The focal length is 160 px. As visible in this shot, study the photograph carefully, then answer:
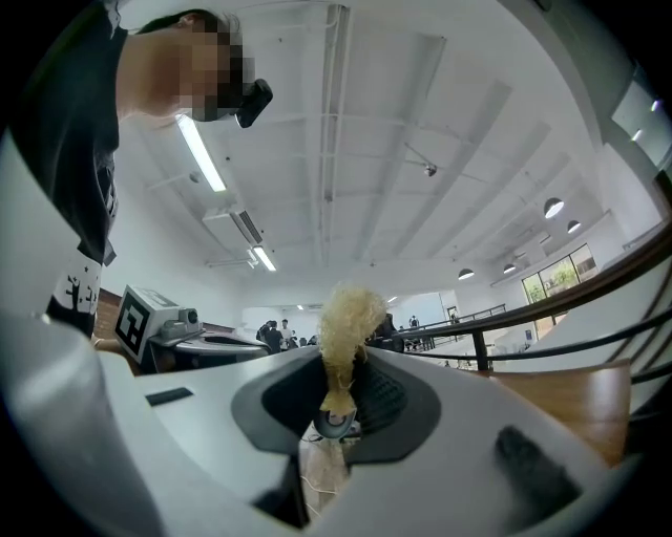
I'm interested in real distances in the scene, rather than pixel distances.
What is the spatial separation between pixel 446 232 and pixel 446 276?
6.170 feet

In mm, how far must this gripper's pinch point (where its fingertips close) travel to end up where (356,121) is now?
2823

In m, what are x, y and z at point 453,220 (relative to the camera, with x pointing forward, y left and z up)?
(4.162, -3.485, 1.470)

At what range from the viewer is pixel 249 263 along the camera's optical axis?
3534 millimetres

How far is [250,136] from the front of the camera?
1.756m

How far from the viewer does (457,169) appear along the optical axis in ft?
8.527

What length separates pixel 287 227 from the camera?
11.890 ft

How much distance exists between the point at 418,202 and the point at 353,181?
6.141ft

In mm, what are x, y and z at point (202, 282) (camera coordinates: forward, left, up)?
(3333, 3547, -366)

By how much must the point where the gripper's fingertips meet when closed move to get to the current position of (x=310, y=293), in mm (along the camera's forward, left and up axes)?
(5129, 977, -778)

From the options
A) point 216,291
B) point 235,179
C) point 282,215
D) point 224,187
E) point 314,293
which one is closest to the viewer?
point 224,187

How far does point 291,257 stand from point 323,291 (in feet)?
5.068

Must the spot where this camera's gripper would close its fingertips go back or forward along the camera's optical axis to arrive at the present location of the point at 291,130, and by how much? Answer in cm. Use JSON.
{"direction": "forward", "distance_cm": 170.9}

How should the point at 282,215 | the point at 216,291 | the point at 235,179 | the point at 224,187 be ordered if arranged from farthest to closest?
the point at 216,291
the point at 282,215
the point at 235,179
the point at 224,187

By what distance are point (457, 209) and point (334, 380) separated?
205.93 inches

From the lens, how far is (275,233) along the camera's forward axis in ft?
12.251

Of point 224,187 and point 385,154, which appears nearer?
point 224,187

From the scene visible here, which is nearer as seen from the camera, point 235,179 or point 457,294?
point 235,179

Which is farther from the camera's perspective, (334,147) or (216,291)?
(216,291)

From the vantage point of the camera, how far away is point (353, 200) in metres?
3.304

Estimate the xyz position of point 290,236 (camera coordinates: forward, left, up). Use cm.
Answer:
(394.6, 127.0, 82.7)

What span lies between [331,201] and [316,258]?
7.640 ft

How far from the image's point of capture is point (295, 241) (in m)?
4.187

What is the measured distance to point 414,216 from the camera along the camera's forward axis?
4.063m

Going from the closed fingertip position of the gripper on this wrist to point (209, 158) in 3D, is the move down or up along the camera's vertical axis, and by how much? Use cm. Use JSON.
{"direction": "up", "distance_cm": 135.3}

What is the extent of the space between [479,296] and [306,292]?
7007 millimetres

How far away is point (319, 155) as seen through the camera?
6.800 ft
